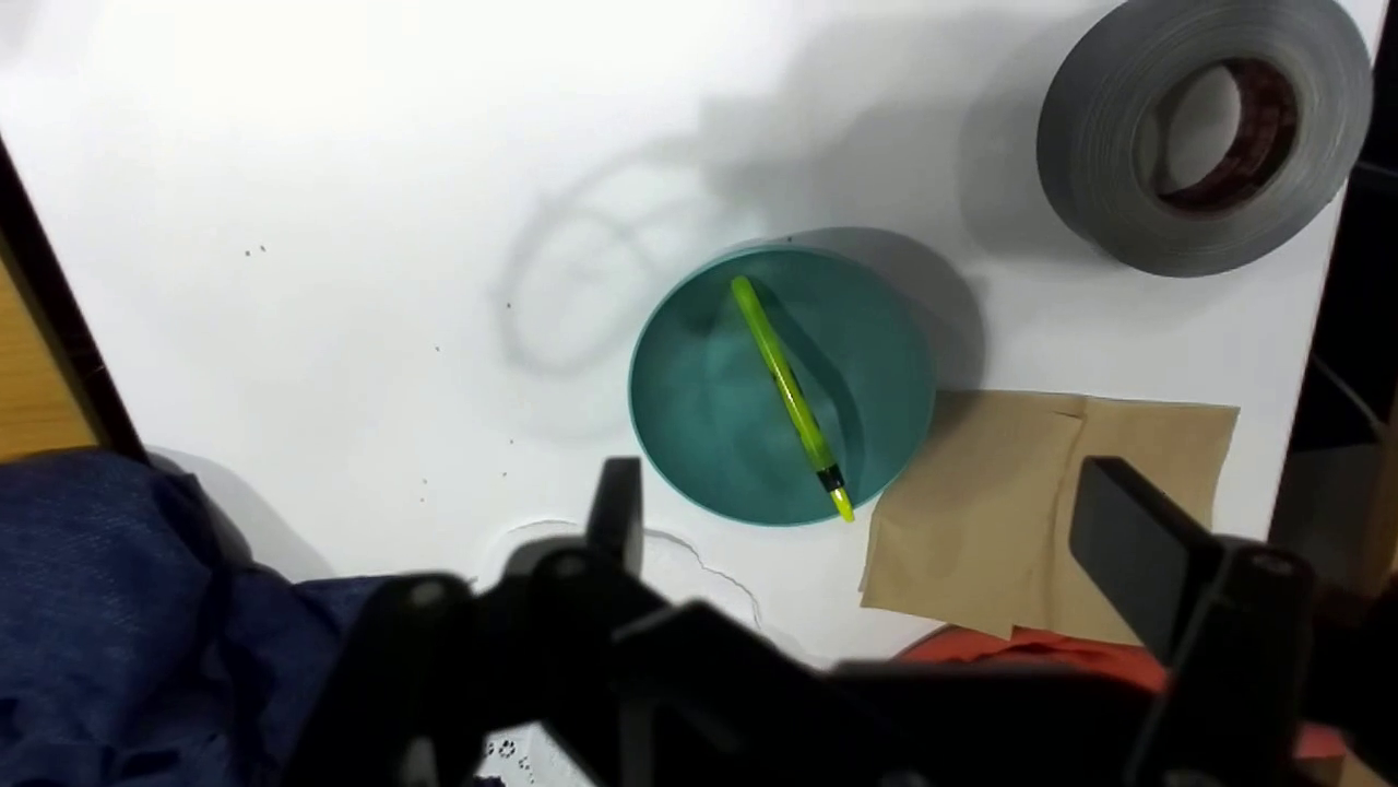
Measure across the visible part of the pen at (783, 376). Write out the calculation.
True size ≈ 15.9 cm
Opposite edges: (738, 276), (850, 521)
Apparent size = sqrt((850 - 738)^2 + (521 - 276)^2) = 269 px
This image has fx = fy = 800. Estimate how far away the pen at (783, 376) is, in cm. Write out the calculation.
Distance from the camera = focal length * true size / apparent size = 800 * 15.9 / 269 = 47.3 cm
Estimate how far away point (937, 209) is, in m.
0.462
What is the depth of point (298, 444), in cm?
52.5
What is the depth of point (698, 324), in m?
0.486
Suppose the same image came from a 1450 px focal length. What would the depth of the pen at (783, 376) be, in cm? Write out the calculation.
Distance from the camera = focal length * true size / apparent size = 1450 * 15.9 / 269 = 85.7 cm
